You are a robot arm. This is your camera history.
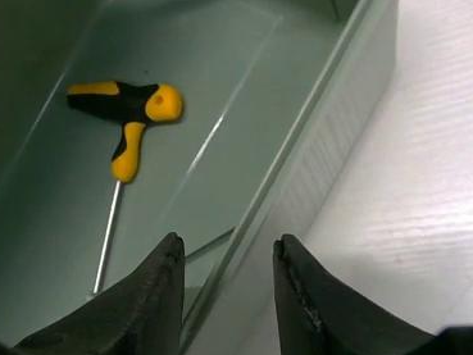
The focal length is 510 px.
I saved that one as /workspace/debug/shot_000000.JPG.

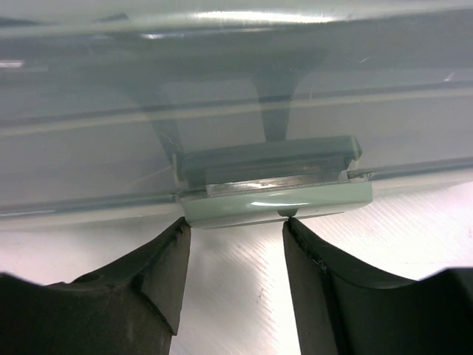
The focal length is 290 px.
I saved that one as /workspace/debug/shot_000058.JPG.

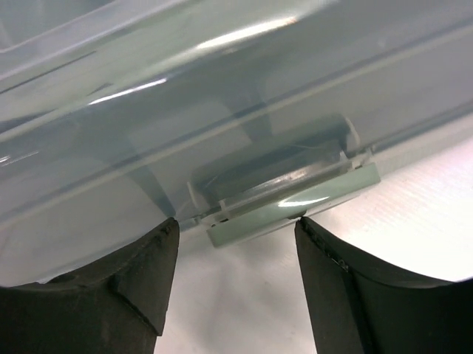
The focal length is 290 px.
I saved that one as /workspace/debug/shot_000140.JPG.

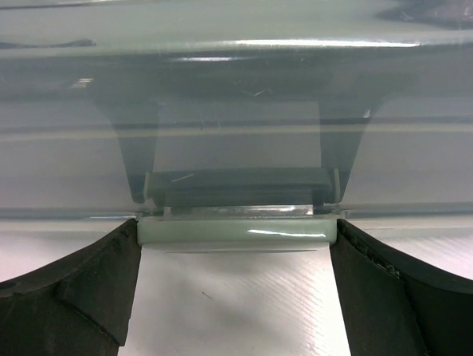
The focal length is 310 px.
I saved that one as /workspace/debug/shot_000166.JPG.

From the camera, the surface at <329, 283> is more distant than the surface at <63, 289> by 0.164 m.
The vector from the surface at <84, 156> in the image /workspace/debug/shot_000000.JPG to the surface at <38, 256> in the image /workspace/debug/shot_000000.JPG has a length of 0.060 m.
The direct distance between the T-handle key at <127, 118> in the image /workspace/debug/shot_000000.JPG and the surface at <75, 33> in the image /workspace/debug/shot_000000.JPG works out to 0.062 m.
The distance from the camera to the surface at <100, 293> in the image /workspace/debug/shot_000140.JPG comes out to 0.067 m.
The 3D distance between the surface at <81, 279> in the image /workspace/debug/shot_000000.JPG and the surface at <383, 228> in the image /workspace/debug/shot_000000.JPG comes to 0.152 m.
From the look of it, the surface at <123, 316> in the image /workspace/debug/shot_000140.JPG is 0.080 m from the camera.
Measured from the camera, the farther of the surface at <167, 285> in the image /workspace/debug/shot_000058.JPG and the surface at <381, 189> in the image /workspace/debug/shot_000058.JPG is the surface at <381, 189> in the image /workspace/debug/shot_000058.JPG.
